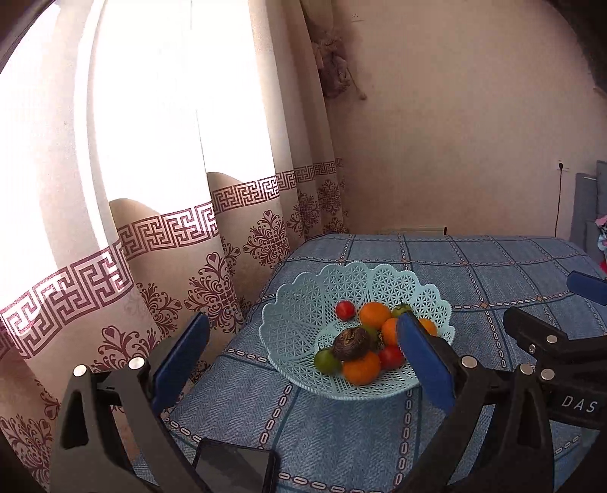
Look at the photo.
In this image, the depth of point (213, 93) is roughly 0.391 meters.
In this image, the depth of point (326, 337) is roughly 0.283 meters.
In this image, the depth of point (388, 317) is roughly 0.265 meters.
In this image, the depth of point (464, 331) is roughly 0.239 meters.
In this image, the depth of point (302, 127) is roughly 0.671 meters.
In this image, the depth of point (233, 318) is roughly 0.351 meters.
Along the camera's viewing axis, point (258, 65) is 0.468 meters out.
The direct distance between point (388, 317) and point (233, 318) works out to 0.234 meters.
